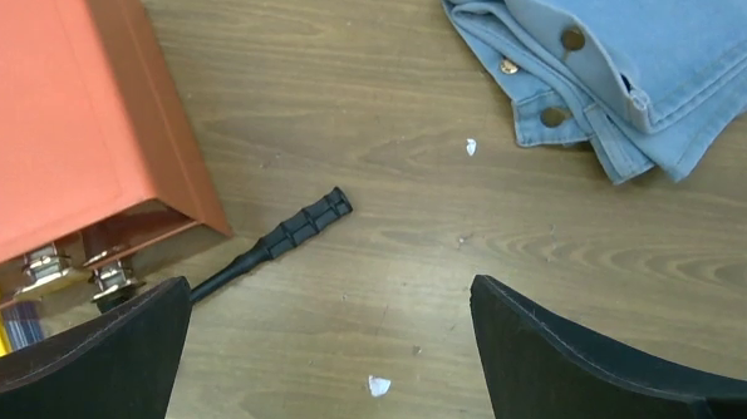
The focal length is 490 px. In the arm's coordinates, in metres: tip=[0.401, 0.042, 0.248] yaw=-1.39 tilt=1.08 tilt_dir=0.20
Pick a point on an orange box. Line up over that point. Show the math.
Orange box: at (67, 132)
Where the gripper would land: (354, 312)
Error right in the picture ≈ -0.142 m
Error up in the picture ≈ 0.088 m
Picture right, in the arm's axes = (cos(yaw), sin(yaw)) = (cos(-1.39), sin(-1.39)) = (0.180, -0.984)
Picture up, in the arm's axes = (-sin(yaw), cos(yaw)) = (0.984, 0.180)
Move = error right × picture right + error up × picture up = -0.142 × (0.180, -0.984) + 0.088 × (0.984, 0.180) = (0.061, 0.156) m
Target = tip + move = (0.401, 0.042) + (0.061, 0.156) = (0.462, 0.198) m
Length of the move = √(0.061² + 0.156²) = 0.168 m
Already lined up (within 0.02 m)? 0.168 ≥ 0.02, so no
